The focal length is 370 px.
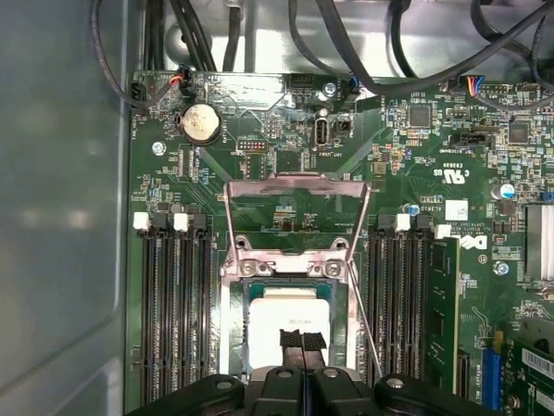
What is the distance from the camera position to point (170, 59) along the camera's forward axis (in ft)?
0.735

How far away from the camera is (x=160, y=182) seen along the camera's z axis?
0.678 ft

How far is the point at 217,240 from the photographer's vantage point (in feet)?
0.678

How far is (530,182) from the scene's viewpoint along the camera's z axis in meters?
0.209

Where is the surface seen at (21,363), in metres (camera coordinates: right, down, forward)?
(-0.087, 0.053, 0.125)

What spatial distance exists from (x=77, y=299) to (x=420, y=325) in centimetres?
17.6

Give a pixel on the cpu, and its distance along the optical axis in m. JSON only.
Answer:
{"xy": [267, 324], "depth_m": 0.199}

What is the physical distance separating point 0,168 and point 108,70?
0.252ft

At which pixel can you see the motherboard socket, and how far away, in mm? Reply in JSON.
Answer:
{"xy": [286, 263], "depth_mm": 202}

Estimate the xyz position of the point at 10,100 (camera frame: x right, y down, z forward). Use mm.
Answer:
(-85, -34, 116)

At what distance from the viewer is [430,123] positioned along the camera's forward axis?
20.9cm

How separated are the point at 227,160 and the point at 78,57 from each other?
0.280ft

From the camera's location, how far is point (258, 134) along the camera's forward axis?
0.208 metres

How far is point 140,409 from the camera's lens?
9.0 centimetres

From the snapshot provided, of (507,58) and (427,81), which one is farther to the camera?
(507,58)

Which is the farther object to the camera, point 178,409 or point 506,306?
point 506,306

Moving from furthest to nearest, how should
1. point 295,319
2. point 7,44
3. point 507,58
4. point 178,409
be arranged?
point 507,58 → point 295,319 → point 7,44 → point 178,409

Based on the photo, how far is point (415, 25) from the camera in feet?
0.732

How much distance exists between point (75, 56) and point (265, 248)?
128 millimetres
